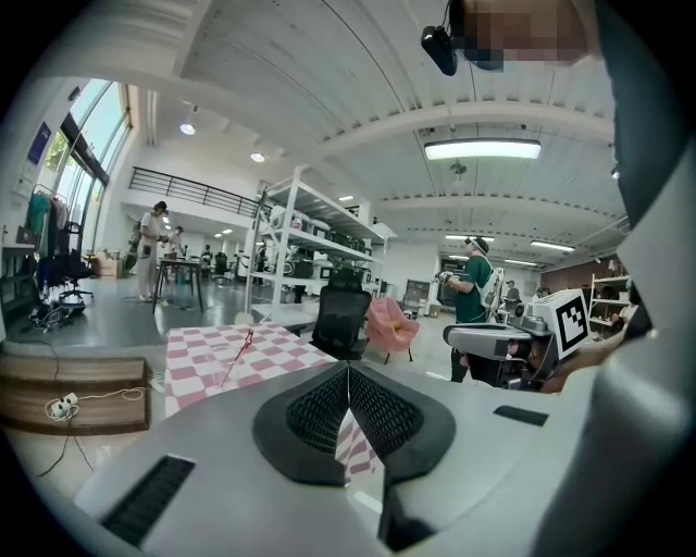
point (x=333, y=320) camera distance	1547 millimeters
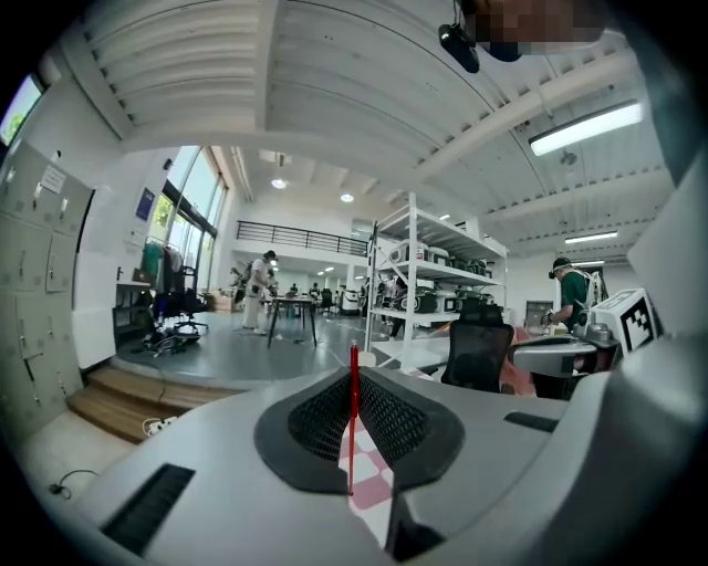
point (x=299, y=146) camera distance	1425 millimeters
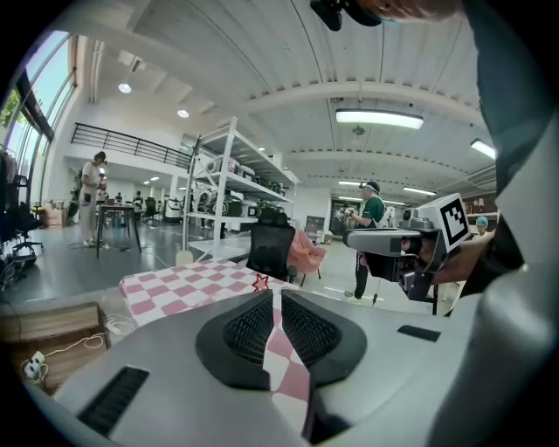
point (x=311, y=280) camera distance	2322 millimeters
